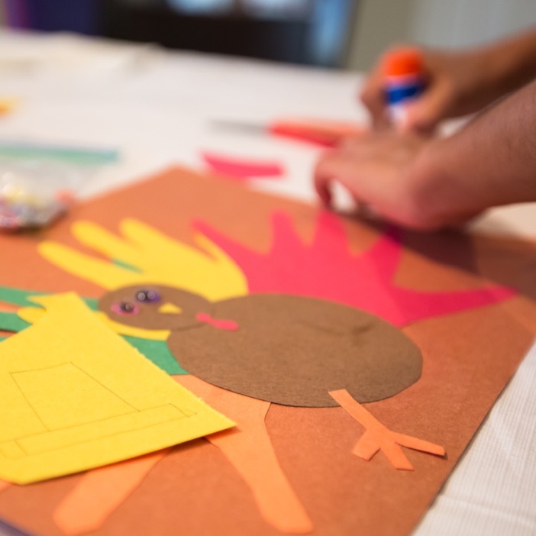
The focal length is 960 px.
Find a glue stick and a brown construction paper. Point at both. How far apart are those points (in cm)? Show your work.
Glue stick: pixel (402, 82), depth ≈ 60.0 cm
Brown construction paper: pixel (298, 350), depth ≈ 38.1 cm
Gap across the image ≈ 18.0 cm
Depth gap = 60.0 - 38.1 = 21.9 cm
Distance = √(gap across the image² + depth gap²) = √(18.0² + 21.9²) = 28.3 cm
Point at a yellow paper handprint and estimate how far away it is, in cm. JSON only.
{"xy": [148, 261], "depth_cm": 45.2}
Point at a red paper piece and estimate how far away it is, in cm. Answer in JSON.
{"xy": [344, 273], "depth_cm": 45.5}
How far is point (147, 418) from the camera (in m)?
0.333
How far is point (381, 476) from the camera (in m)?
0.322
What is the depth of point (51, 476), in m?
0.307
